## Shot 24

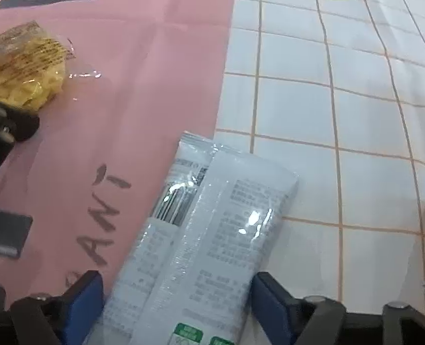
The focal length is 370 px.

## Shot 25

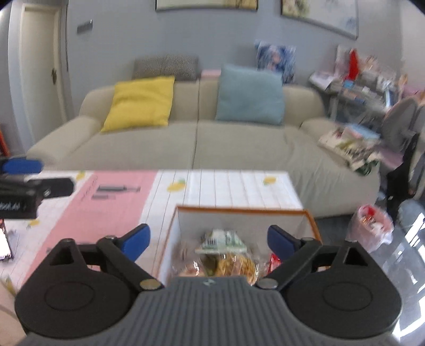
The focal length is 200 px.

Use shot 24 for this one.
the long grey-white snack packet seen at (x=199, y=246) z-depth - 17 cm
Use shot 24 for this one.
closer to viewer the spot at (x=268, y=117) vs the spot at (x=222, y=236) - the spot at (x=222, y=236)
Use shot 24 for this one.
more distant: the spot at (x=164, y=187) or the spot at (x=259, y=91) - the spot at (x=259, y=91)
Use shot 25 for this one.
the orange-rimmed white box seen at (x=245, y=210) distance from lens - 41 cm
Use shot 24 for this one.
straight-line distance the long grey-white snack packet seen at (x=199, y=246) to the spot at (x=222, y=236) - 1 cm
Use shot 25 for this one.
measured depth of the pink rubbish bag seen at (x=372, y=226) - 72 cm
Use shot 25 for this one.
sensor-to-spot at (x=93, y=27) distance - 110 cm
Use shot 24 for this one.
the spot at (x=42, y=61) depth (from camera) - 21 cm
